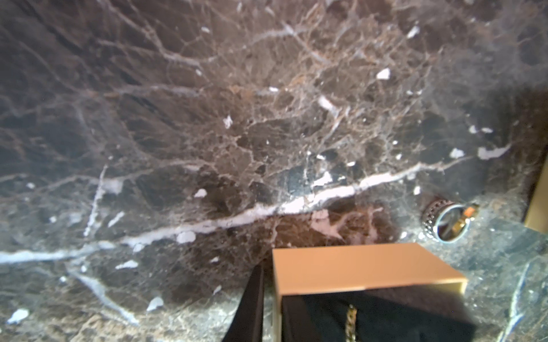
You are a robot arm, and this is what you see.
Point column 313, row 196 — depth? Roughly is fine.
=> 4 inches
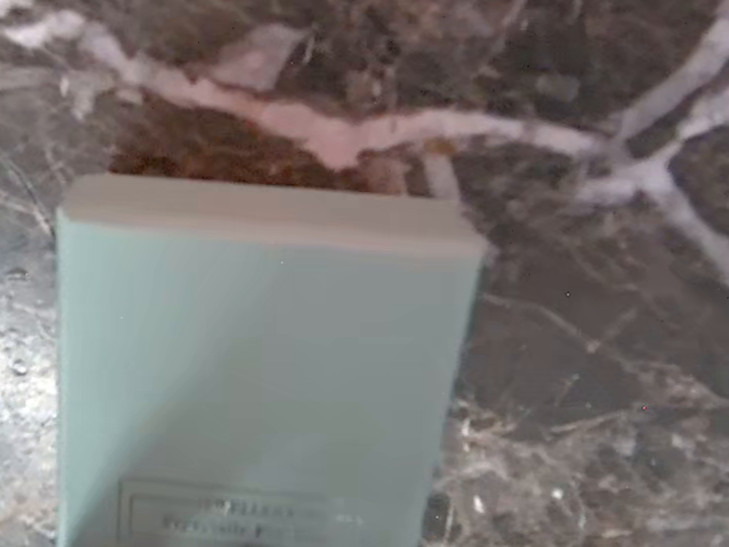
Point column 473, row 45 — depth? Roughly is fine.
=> 4 inches
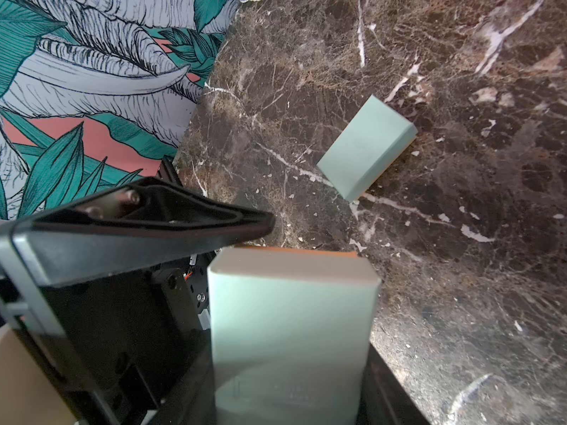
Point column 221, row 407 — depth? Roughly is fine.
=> 3 inches
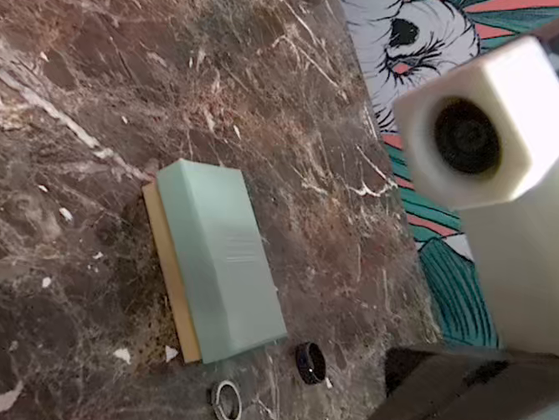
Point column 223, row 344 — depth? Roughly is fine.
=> 9 inches
